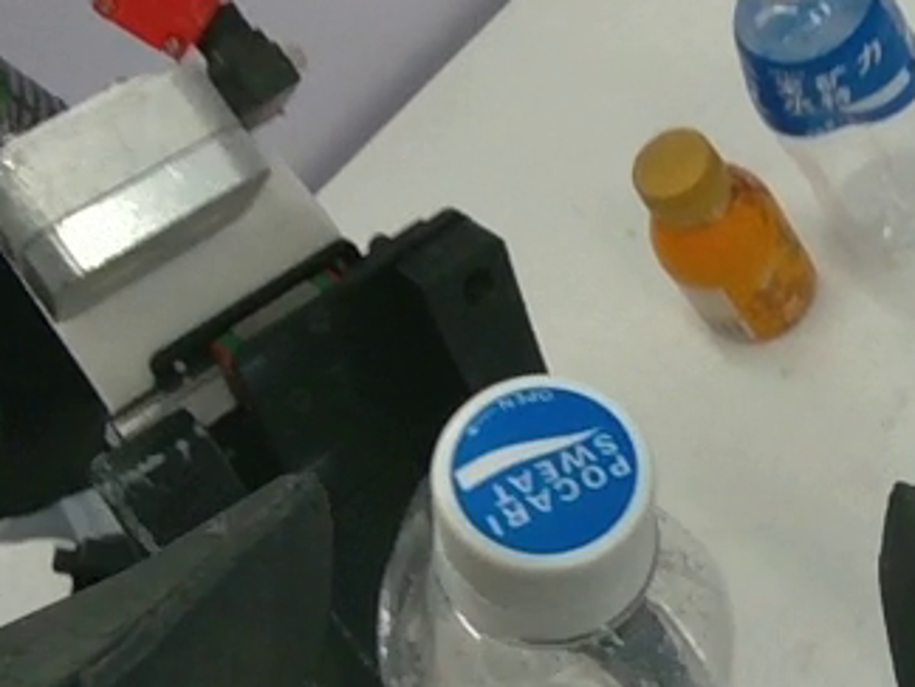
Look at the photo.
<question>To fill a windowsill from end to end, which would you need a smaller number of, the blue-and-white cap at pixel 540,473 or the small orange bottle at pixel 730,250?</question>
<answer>the small orange bottle</answer>
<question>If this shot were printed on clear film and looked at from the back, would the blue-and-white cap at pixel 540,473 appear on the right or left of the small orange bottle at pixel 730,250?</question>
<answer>right</answer>
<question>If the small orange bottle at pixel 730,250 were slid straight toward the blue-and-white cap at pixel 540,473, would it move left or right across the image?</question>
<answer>left</answer>
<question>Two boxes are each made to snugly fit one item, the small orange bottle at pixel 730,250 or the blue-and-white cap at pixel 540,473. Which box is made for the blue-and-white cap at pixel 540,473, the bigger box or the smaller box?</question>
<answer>the smaller box</answer>
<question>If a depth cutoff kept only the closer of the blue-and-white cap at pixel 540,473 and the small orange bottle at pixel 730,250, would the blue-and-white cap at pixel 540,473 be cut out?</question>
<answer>no</answer>
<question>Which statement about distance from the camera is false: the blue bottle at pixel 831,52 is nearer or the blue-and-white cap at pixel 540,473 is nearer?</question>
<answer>the blue bottle is nearer</answer>
